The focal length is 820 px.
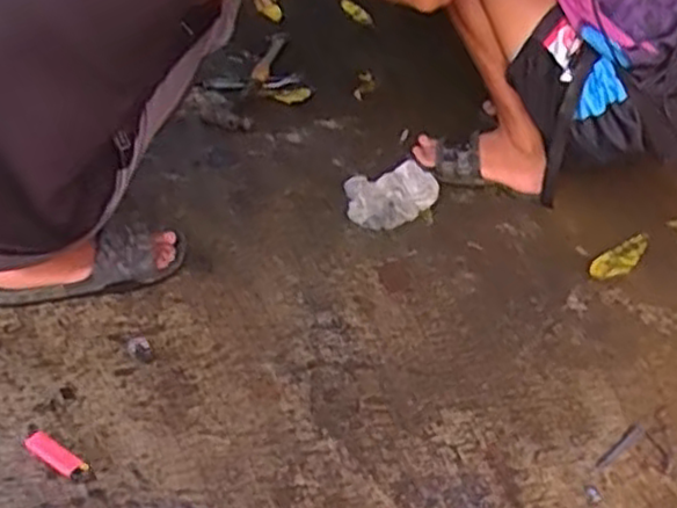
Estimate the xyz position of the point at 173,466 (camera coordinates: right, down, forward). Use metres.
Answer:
(-0.178, 0.229, 0.892)

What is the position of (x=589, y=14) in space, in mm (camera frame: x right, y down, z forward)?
(349, -333, 1139)

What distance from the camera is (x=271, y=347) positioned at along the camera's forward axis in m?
1.054

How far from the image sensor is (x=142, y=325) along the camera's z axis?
41.29 inches

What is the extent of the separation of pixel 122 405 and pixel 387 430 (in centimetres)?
30.8

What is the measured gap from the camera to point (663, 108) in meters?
1.176

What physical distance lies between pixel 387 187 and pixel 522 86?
25.6cm

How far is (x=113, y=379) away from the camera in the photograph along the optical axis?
983 millimetres

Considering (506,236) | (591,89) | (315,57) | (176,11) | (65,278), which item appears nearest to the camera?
(176,11)

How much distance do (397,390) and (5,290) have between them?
505 mm

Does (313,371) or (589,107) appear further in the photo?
(589,107)

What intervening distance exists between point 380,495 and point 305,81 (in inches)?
35.47

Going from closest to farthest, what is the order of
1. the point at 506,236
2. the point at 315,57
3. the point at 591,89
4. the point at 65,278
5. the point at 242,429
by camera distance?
the point at 242,429
the point at 65,278
the point at 591,89
the point at 506,236
the point at 315,57

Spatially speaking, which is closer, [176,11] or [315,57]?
[176,11]

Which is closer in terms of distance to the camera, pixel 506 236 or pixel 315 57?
pixel 506 236

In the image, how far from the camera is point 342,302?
1.130m

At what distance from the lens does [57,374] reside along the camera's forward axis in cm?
97.5

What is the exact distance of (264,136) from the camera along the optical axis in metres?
1.429

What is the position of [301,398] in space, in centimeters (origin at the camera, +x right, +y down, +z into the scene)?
(-4.4, 17.2, 98.5)

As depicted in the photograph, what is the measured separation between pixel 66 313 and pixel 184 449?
0.863ft

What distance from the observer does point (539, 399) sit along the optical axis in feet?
3.397

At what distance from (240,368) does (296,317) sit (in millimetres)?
116

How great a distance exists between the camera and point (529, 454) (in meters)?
0.964
